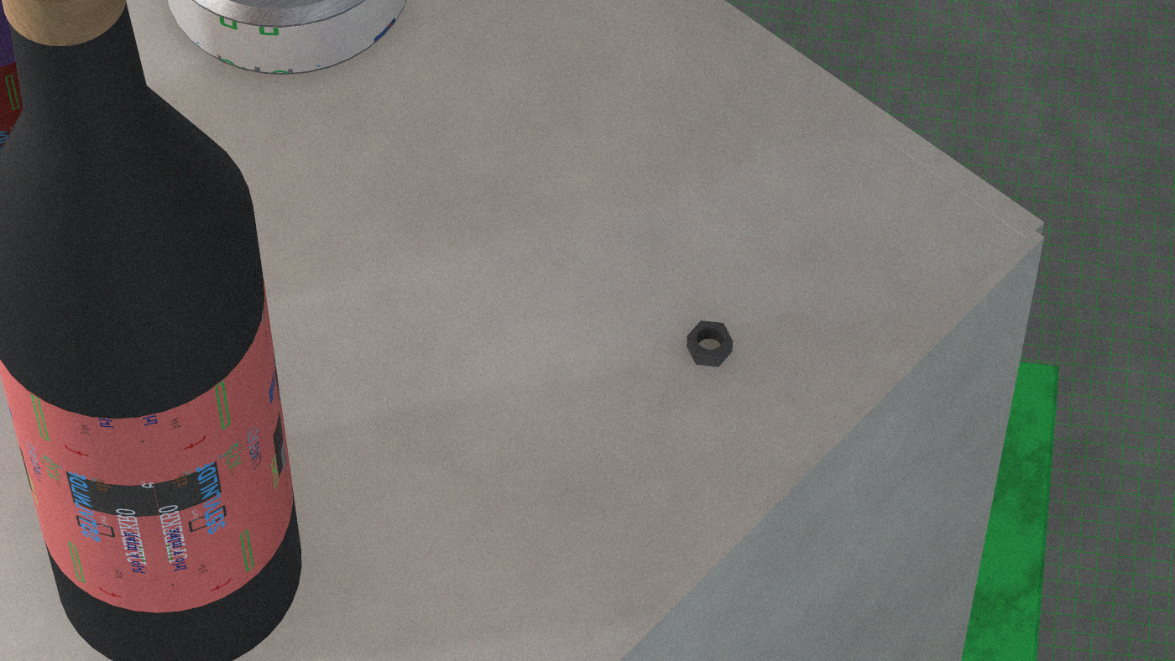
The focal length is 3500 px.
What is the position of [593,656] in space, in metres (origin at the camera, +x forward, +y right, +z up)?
(1.068, 0.002, -0.100)

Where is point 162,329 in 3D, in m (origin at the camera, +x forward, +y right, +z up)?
(0.909, -0.111, 0.000)

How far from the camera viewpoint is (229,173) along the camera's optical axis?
0.925 meters

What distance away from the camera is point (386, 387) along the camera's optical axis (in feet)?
3.676

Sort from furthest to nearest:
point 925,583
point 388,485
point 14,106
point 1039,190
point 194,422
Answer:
point 1039,190, point 925,583, point 388,485, point 14,106, point 194,422

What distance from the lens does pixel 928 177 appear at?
3.823ft

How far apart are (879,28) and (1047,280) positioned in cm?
27.3

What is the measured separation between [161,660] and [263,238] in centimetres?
16.2

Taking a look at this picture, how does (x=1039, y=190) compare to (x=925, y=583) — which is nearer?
(x=925, y=583)

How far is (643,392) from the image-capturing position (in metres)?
1.120

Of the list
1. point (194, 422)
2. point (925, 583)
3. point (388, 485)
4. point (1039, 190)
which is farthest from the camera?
point (1039, 190)

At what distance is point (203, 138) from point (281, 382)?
0.700ft

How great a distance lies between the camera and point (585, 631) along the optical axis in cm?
107.3

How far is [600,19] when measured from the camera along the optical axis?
1.201 metres

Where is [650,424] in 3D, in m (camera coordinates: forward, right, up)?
(1.113, 0.020, -0.030)

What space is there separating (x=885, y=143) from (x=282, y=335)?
213 mm

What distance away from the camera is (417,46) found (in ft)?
3.920

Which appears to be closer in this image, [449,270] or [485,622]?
[485,622]

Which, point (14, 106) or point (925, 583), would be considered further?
point (925, 583)

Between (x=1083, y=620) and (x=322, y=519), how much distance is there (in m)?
1.526

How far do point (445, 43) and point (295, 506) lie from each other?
0.204 m

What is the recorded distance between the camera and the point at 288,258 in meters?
1.147

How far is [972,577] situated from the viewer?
4.404 feet
